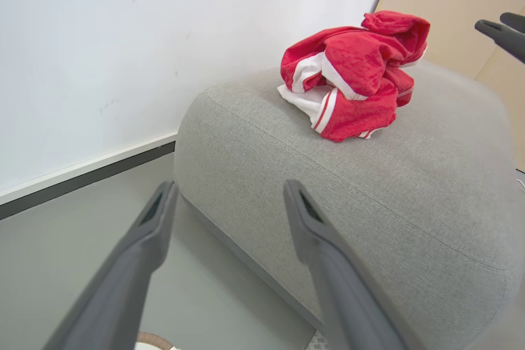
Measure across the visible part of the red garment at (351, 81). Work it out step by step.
Actual size ≈ 19.3 cm
Edges: (293, 103), (422, 55)
Apparent size = √((422 - 293)² + (103 - 55)²) = 138 px
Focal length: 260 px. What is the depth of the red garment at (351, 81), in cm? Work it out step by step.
Distance from the camera = focal length · actual size / apparent size = 260 · 19.3 / 138 = 36.4 cm
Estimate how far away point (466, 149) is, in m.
0.399
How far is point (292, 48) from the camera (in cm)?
41.1
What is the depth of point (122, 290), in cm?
6.3
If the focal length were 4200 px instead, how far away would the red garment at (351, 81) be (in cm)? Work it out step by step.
Distance from the camera = focal length · actual size / apparent size = 4200 · 19.3 / 138 = 587.4 cm
